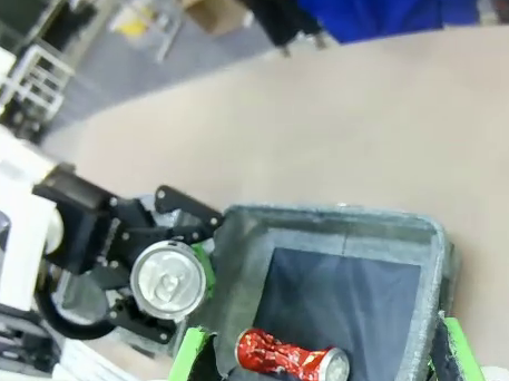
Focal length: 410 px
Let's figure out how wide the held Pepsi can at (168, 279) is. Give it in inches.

Something like 2.3 inches.

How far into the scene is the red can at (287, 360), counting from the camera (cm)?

Roughly 42.0 centimetres from the viewpoint.

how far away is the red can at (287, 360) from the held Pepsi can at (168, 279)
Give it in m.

~0.183 metres

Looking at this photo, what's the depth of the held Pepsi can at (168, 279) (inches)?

About 11.4 inches.

